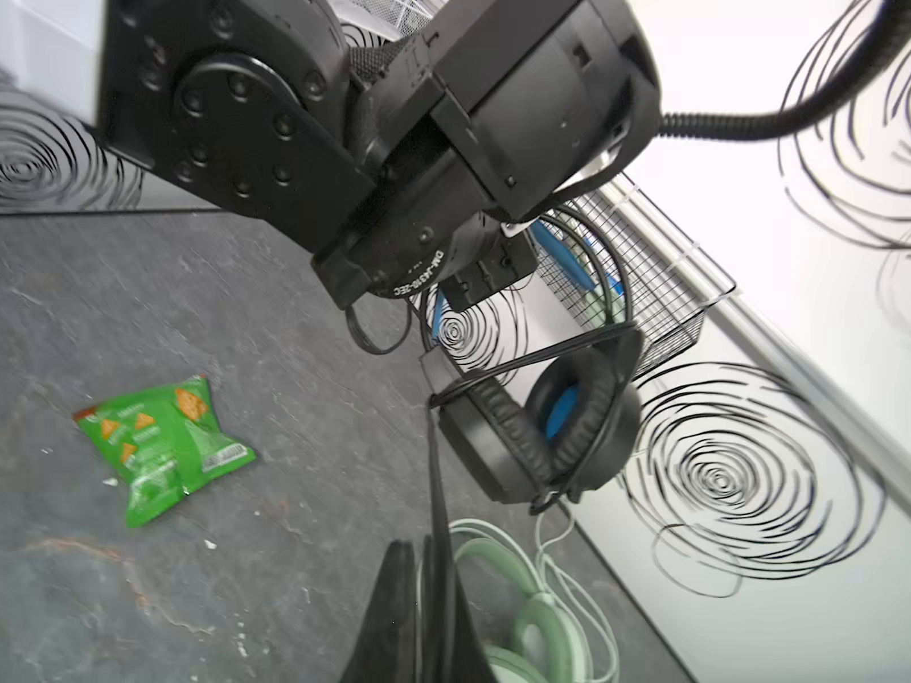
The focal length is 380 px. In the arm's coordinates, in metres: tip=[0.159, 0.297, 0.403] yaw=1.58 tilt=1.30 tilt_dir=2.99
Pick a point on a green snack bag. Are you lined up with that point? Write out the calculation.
Green snack bag: at (155, 432)
Spot straight below the gripper: below the image
Error right in the image ≈ -0.110 m
Error up in the image ≈ 0.188 m
Image right, in the arm's axes = (cos(yaw), sin(yaw)) = (cos(1.58), sin(1.58)) = (-0.009, 1.000)
Image up, in the arm's axes = (-sin(yaw), cos(yaw)) = (-1.000, -0.009)
Move = error right · image right + error up · image up = -0.110 · (-0.009, 1.000) + 0.188 · (-1.000, -0.009) = (-0.187, -0.112) m
Target = tip + move = (0.159, 0.297) + (-0.187, -0.112) = (-0.028, 0.185) m
Distance to move = √((-0.187)² + (-0.112)²) = 0.218 m
Lined up (within 0.02 m)? 0.218 ≥ 0.02, so no
